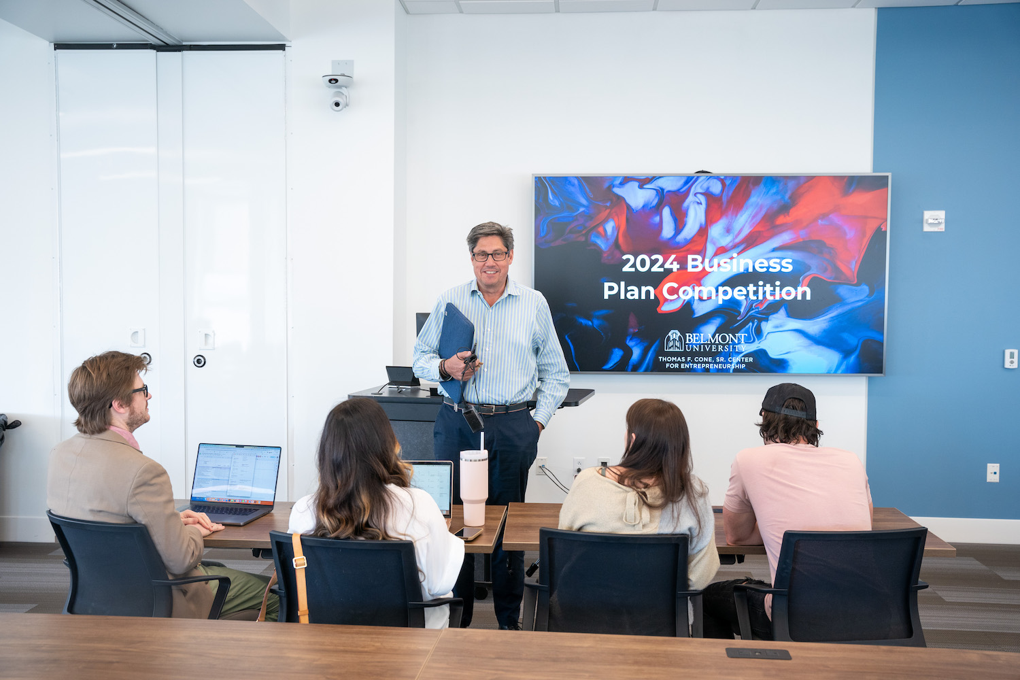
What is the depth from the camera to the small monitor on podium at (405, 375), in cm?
376.4
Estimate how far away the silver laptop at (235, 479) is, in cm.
236.5
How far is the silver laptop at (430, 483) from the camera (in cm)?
221.3
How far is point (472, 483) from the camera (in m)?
2.121
